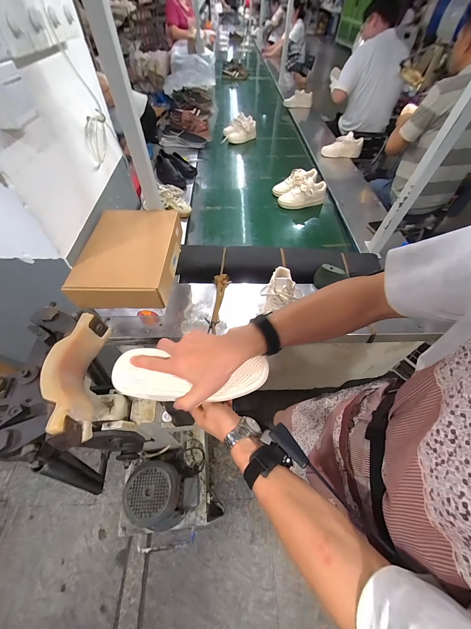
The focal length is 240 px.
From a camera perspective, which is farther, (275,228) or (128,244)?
(275,228)

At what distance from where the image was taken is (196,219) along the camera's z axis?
1.228 meters

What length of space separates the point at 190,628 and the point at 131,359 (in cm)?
120.7

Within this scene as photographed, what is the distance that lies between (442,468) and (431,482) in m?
0.019

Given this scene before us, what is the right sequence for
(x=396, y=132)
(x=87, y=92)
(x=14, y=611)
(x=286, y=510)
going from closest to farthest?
1. (x=286, y=510)
2. (x=87, y=92)
3. (x=14, y=611)
4. (x=396, y=132)

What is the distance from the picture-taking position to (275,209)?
1263 millimetres

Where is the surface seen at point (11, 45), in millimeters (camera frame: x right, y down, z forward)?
(-404, -484, 436)

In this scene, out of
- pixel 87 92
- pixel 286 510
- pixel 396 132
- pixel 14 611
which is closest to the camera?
pixel 286 510

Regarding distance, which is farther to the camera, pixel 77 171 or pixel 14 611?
pixel 14 611

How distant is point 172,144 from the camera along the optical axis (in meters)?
1.609

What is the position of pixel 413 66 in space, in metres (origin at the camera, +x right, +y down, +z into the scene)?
(0.878, -1.223, 1.195)

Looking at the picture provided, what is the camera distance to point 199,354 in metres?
0.363

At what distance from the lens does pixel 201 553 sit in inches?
40.45

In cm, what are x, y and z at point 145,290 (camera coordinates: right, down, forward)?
(-23.9, -6.5, 64.1)

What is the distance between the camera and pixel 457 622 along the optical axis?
0.179 metres

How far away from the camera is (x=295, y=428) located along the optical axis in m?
0.709

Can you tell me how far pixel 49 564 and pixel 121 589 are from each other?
1.112 ft

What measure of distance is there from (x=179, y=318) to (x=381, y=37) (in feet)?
6.110

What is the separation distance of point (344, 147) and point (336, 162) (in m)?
0.099

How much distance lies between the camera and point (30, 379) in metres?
0.393

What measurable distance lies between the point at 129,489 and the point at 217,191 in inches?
54.62

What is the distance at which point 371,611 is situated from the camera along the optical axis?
221 mm

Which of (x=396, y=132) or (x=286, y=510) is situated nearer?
(x=286, y=510)
